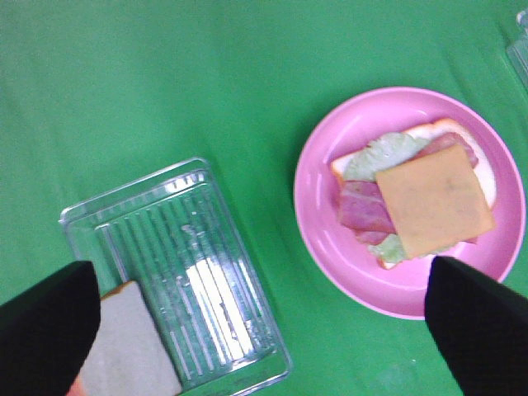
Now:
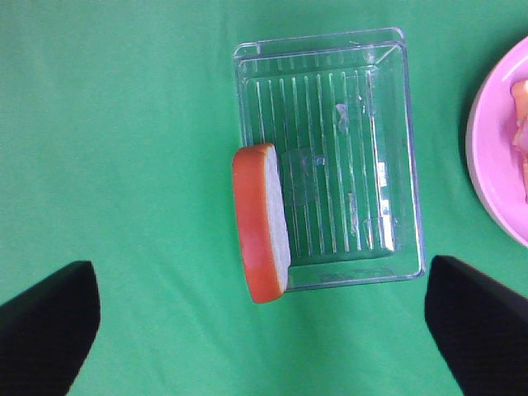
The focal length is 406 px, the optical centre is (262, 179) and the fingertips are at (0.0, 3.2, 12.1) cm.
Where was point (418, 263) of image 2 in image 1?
[286, 360]
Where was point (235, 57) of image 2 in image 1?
[62, 222]
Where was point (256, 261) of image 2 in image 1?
out of view
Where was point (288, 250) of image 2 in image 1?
[175, 378]
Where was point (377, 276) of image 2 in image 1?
[255, 383]
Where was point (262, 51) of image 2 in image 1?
[88, 209]
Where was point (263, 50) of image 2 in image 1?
[89, 208]
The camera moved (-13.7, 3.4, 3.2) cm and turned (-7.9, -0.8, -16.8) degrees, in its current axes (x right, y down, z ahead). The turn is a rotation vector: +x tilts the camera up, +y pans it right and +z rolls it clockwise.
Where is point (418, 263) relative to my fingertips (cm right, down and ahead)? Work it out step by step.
In image 1: (286, 360)
Lens distortion: small
With the camera's turn undone = (286, 360) rotated by (7.9, 0.8, 16.8) degrees = (247, 297)
Disparity in x = 247 - 418 = -171 px
Pixels from centre = 247 - 262 = -15 px
Depth = (focal length × move right - pixels from centre × move ahead) / disparity = (406 × (-13.7) - (-15) × 3.2) / (-171) = (-5562.2 - (-48)) / (-171) = -5514.2 / (-171) = 32.2 cm
Right of the camera = (x - centre x) × depth / focal length = (418 - 262) × 32.2 / 406 = 12.4 cm
Down from the camera = (y - centre y) × depth / focal length = (263 - 179) × 32.2 / 406 = 6.7 cm
From the fingertips = (right, down, depth) - fingertips = (12.4, 6.7, 32.2) - (0.0, 3.2, 12.1) = (12.4, 3.5, 20.1) cm
Between the fingers? no
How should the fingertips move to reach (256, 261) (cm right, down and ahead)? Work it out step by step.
In image 1: out of view, so can't triangulate
Depth ≈ 23.8 cm
Right of the camera = (x - centre x) × depth / focal length = (256 - 262) × 23.8 / 406 = -0.4 cm
Down from the camera = (y - centre y) × depth / focal length = (261 - 179) × 23.8 / 406 = 4.8 cm
From the fingertips = (right, down, depth) - fingertips = (-0.4, 4.8, 23.8) - (0.0, 3.2, 12.1) = (-0.4, 1.6, 11.7) cm
Between the fingers? no
